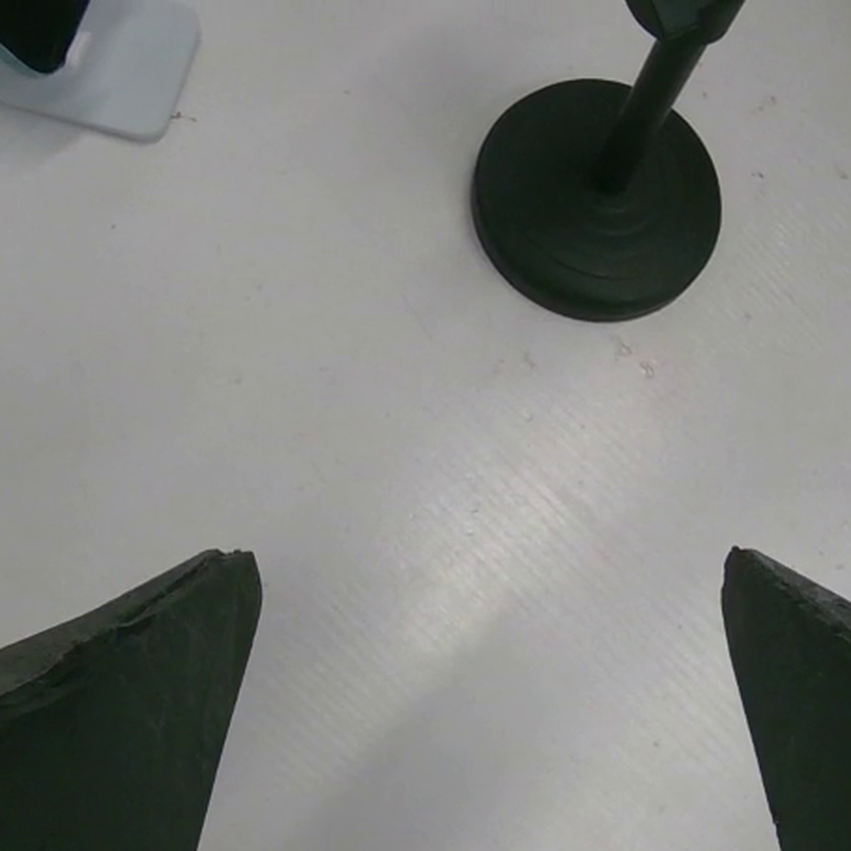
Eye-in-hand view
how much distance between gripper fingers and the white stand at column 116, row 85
30.0cm
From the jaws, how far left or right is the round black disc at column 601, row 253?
4.6cm to the right
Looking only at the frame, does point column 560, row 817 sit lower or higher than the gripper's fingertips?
lower
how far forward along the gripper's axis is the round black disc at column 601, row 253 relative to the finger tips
20.3cm
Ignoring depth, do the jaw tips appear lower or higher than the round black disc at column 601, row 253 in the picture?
lower
